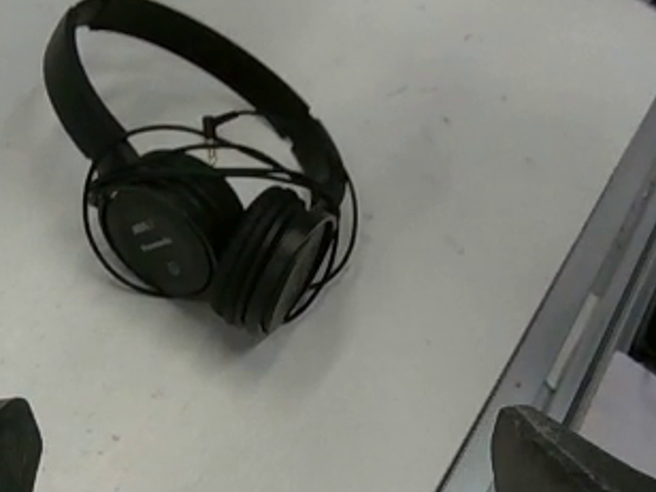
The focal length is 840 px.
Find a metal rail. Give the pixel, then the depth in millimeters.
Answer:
(563, 367), 460 millimeters

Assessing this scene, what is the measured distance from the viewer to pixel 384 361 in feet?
1.394

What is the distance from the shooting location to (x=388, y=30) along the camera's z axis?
570 millimetres

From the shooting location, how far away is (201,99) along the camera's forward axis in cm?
49.3

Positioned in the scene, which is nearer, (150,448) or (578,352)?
(150,448)

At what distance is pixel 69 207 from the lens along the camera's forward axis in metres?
0.427

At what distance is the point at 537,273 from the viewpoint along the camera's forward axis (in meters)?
0.486

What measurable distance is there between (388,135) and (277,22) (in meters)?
0.106

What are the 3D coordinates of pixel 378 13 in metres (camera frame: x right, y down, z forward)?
(0.033, -0.154, 0.577)

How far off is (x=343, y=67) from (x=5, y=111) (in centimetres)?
20.8

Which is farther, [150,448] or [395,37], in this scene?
[395,37]

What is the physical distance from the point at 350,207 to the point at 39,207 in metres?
0.167

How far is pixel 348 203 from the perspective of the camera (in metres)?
0.476

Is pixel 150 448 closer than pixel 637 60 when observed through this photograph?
Yes

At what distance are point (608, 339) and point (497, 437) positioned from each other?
1.163ft

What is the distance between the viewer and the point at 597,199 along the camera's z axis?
1.748ft

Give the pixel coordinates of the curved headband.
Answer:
(186,39)

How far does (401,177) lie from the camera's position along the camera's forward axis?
49.9 centimetres

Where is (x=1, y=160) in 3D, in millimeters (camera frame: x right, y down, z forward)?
(-170, -44, 432)
